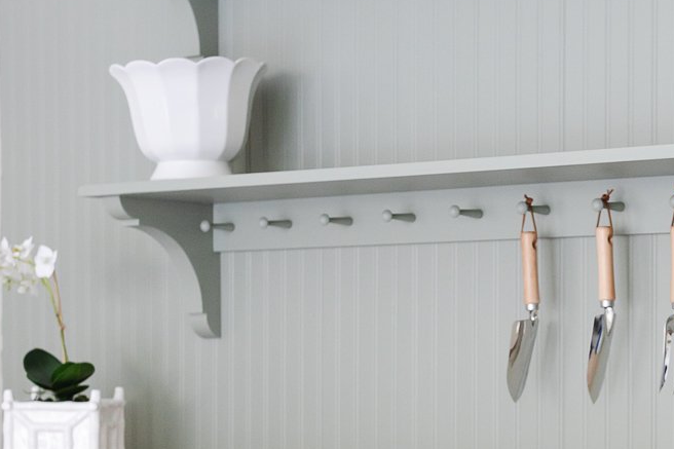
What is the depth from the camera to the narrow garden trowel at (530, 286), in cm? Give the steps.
Edges: (534, 207), (515, 402)
Actual size across the view: about 32.5 cm
Apparent size = sqrt((534 - 515)^2 + (402 - 207)^2) = 196 px
Focal length: about 1610 px
Depth = focal length * actual size / apparent size = 1610 * 32.5 / 196 = 267.0 cm
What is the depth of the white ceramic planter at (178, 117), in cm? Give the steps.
Edges: (109, 69), (264, 69)
Actual size across the view: about 27.4 cm
Apparent size = 264 - 109 = 155 px
Depth = focal length * actual size / apparent size = 1610 * 27.4 / 155 = 284.6 cm
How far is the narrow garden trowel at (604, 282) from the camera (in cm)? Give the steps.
Edges: (611, 189), (596, 400)
Actual size across the view: about 33.8 cm
Apparent size = sqrt((611 - 596)^2 + (400 - 189)^2) = 212 px
Depth = focal length * actual size / apparent size = 1610 * 33.8 / 212 = 256.7 cm
